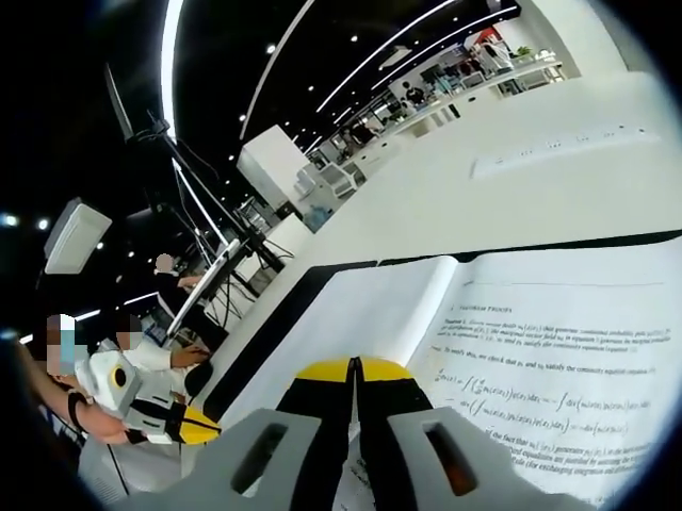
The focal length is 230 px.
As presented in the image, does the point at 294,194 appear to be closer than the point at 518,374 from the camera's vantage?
No

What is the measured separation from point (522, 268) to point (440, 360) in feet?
0.210

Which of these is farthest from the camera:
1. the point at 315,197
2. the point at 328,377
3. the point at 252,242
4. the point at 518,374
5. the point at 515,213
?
the point at 315,197

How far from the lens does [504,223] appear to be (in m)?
0.149

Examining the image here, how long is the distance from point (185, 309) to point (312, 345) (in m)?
0.351

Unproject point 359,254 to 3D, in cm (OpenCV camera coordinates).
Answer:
(1.1, -0.8, 29.4)

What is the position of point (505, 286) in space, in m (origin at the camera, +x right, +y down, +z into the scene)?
(0.078, 0.013, 0.094)

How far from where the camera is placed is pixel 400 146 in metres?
2.178

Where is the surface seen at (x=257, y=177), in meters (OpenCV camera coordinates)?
(-1.948, -1.746, 4.167)

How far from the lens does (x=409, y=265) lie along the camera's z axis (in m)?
0.188

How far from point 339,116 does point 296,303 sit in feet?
19.485

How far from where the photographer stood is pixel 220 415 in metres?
0.199

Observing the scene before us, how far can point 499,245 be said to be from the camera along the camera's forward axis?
0.137m

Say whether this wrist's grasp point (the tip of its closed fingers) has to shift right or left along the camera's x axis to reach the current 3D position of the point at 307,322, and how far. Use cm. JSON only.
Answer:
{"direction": "left", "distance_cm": 5.3}

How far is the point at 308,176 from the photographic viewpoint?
3.582 m

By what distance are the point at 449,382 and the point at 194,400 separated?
45.1 centimetres

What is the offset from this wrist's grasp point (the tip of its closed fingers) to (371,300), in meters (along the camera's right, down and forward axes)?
(0.013, -0.028, 0.063)

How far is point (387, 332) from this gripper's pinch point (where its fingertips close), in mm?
29

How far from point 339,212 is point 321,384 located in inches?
22.20

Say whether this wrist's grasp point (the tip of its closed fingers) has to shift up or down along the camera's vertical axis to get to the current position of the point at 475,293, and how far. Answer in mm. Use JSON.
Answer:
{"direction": "up", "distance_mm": 44}

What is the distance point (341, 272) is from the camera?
0.940ft

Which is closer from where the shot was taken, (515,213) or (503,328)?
(503,328)

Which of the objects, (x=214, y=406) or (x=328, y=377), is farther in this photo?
(x=214, y=406)

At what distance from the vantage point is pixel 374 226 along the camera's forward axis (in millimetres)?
341

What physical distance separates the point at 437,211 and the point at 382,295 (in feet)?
0.415

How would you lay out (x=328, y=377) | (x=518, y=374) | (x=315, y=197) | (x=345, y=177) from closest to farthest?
(x=518, y=374)
(x=328, y=377)
(x=345, y=177)
(x=315, y=197)

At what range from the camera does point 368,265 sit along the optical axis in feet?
0.838
